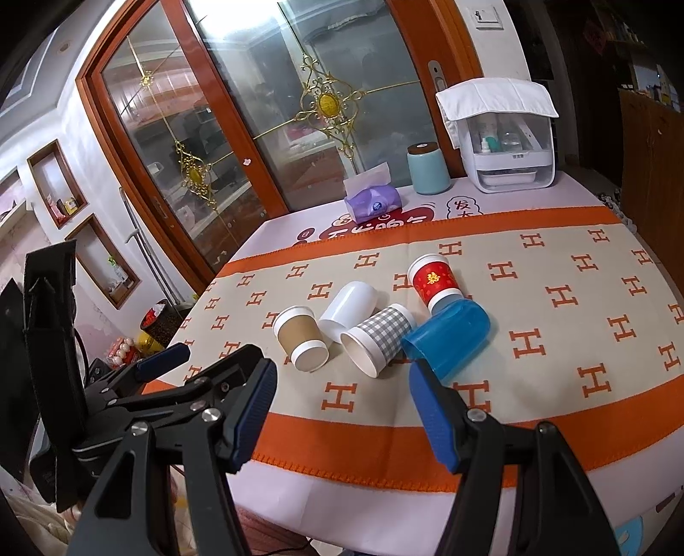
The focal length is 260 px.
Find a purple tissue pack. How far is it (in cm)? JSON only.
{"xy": [374, 201], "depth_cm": 64.3}
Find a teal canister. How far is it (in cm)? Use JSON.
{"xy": [428, 170], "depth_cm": 61.4}
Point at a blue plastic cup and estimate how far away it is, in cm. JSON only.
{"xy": [447, 338], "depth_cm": 28.0}
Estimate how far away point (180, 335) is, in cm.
60.6
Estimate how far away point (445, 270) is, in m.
0.353
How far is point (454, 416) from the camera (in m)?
0.079
